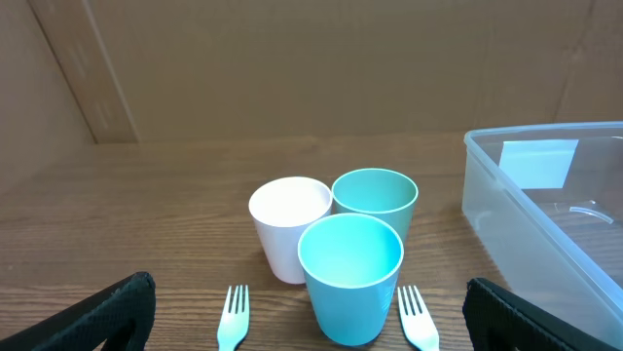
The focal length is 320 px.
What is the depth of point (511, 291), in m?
0.284
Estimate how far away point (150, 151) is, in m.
0.617
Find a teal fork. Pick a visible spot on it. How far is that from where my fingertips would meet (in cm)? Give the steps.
Where the fingertips would meet: pixel (309, 288), depth ≈ 9.5 cm
Teal fork: pixel (235, 318), depth ≈ 27.4 cm
Ahead = object depth - fingertip depth = 27.4 - 9.5 = 17.9 cm
Right of the fingertips ≈ -6.7 cm
Down from the fingertips ≈ 8.9 cm
Distance = √(ahead² + right² + down²) = √(17.9² + (-6.7)² + 8.9²) = 21.1 cm
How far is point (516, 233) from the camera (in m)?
0.263
